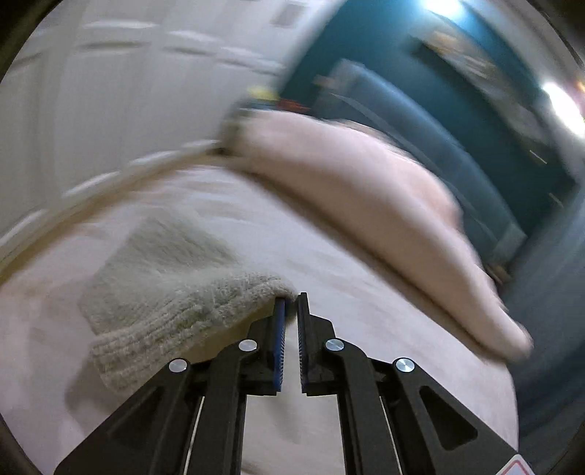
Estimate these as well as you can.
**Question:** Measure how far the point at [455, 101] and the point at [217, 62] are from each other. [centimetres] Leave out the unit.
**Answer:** 158.0

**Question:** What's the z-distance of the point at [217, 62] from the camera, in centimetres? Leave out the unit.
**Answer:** 80.6

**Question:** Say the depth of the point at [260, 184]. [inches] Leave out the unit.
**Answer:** 21.2

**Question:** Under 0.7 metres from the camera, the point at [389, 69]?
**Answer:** no

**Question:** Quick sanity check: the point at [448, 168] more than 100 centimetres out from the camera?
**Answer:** yes

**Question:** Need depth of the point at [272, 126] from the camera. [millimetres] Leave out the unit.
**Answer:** 535

